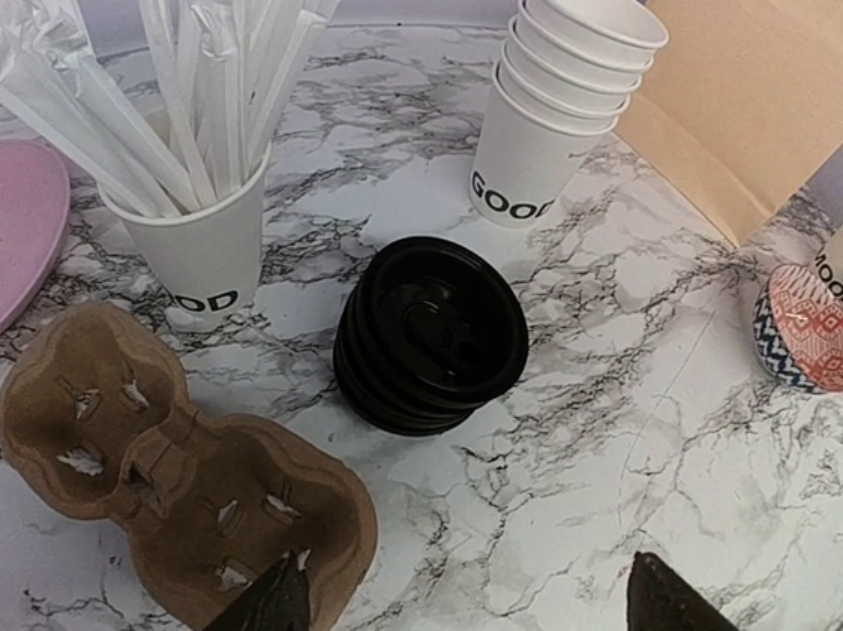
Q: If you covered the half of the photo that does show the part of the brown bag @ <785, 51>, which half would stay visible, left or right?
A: left
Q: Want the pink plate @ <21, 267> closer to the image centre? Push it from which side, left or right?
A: left
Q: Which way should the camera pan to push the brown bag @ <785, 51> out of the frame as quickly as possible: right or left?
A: left
